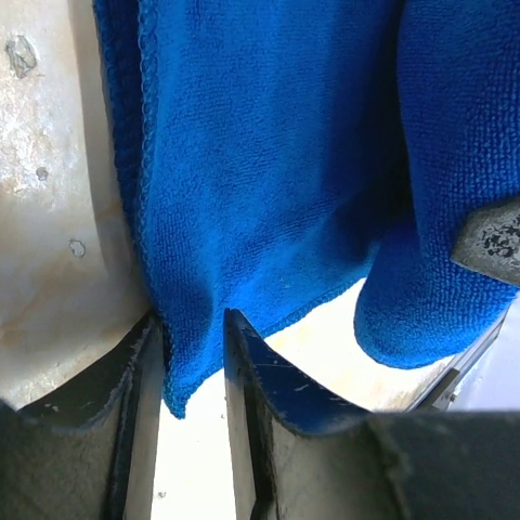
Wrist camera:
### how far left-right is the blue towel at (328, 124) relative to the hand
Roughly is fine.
5 cm right.

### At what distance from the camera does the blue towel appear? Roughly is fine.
About 16 cm.

